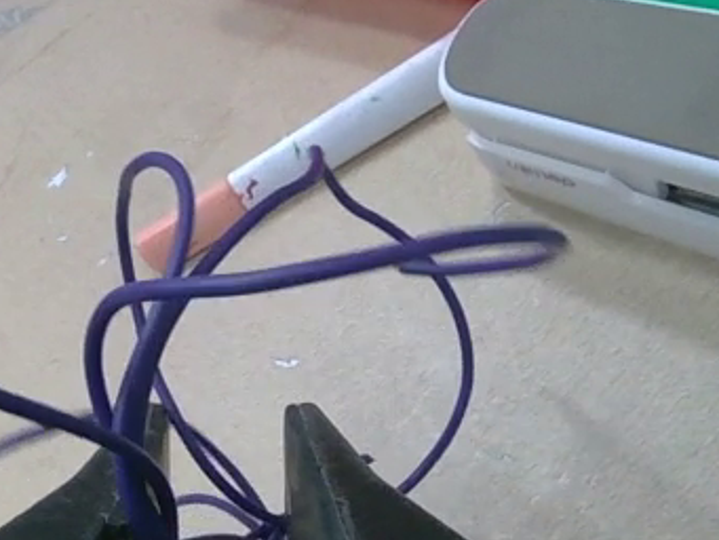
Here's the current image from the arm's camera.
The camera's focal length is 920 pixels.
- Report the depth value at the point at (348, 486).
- About 10.3 cm.
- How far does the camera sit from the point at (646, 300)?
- Approximately 18.5 cm.
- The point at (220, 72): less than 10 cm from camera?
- No
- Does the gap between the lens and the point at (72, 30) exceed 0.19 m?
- Yes
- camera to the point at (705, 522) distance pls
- Maybe 16.3 cm.
